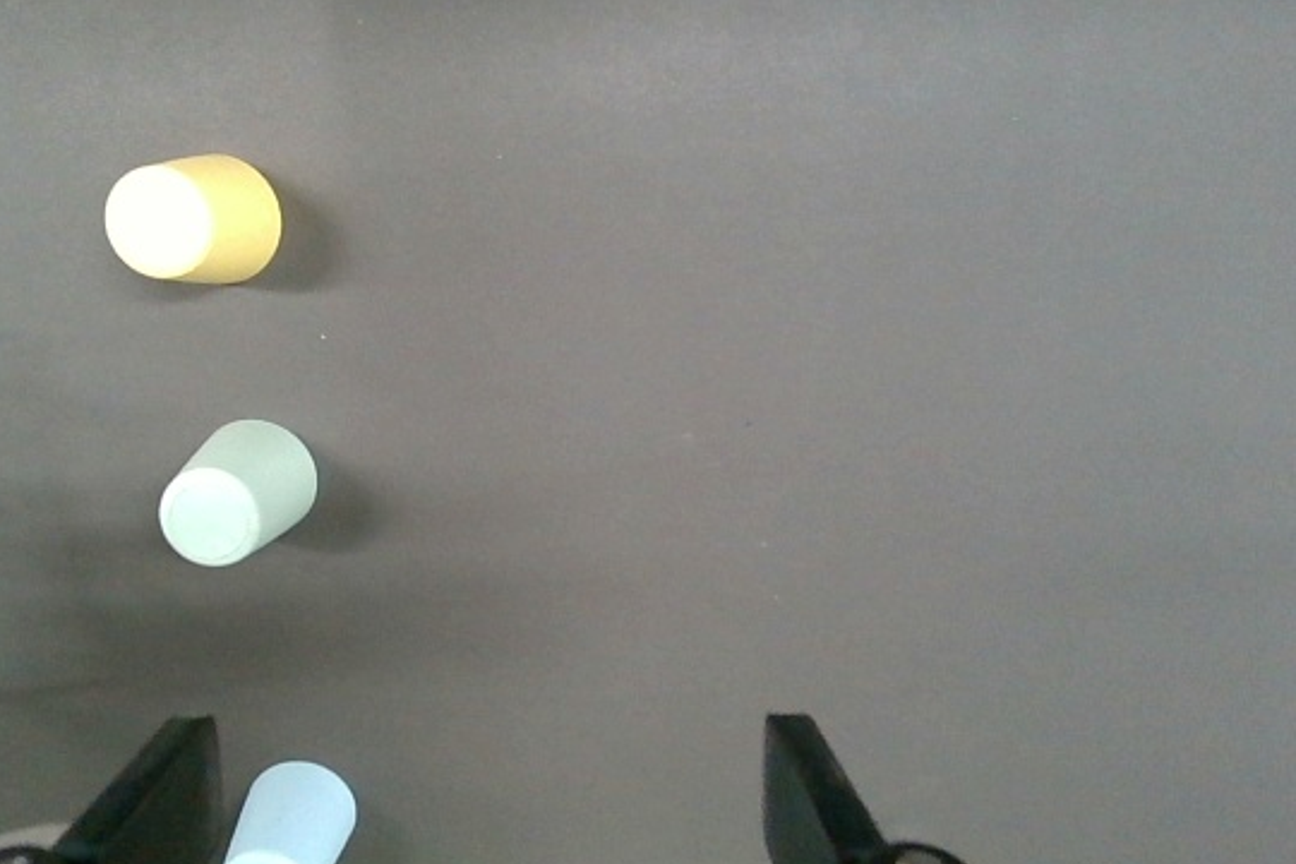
Q1. Planning a pinch grasp: is the yellow cup seen at x=188, y=219 narrower than the 100 mm finger gap? True or false?
A1. true

Q2. Tell me the distance between the camera and the yellow cup seen at x=188, y=219.
A2. 469 mm

